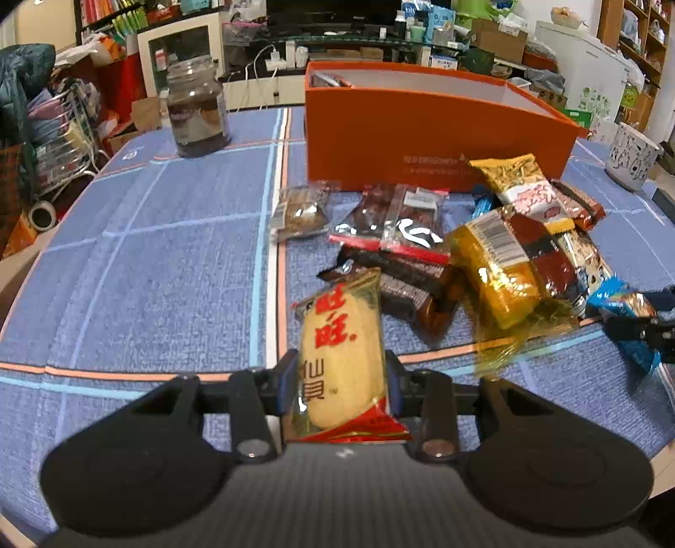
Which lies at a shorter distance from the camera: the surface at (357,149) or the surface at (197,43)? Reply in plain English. That's the surface at (357,149).
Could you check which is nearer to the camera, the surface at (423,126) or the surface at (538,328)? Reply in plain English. the surface at (538,328)
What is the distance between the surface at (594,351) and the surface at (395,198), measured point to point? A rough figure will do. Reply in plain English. My estimate is 20 cm.
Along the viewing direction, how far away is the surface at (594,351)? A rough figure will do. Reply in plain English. I'd say 18 cm.
